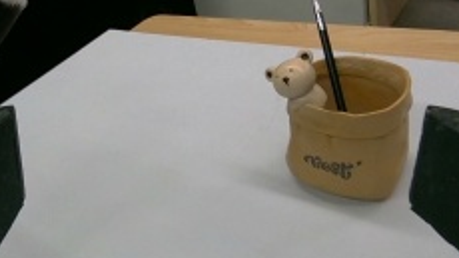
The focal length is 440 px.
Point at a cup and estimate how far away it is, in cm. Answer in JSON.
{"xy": [350, 135], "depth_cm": 26.5}
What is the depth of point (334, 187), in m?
0.294
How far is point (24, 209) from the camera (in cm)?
38.9
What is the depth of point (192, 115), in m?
0.441
